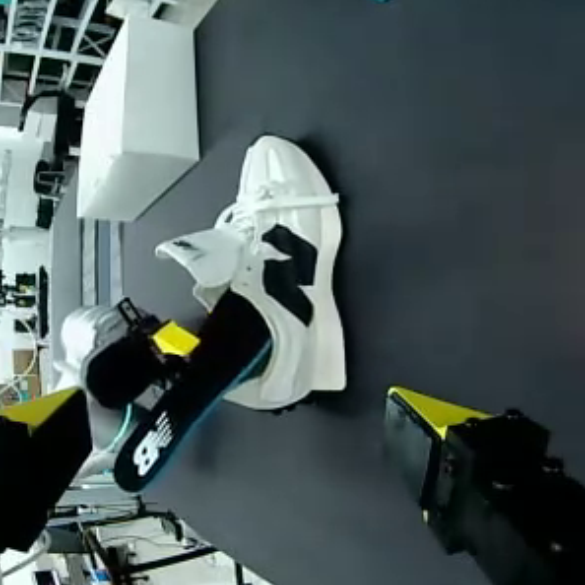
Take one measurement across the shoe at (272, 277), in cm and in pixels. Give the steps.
True size ≈ 20.7 cm
Opposite edges: (236, 203), (328, 390)
Size in pixels = √((328 − 236)² + (390 − 203)²) = 208 px
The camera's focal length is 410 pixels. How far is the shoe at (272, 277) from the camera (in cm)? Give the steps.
Distance from the camera = focal length × true size / size in pixels = 410 × 20.7 / 208 = 40.8 cm
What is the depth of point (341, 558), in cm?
35.3
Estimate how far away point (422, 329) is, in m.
0.32
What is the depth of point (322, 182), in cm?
41.4
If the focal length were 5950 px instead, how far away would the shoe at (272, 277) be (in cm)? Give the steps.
Distance from the camera = focal length × true size / size in pixels = 5950 × 20.7 / 208 = 592.1 cm
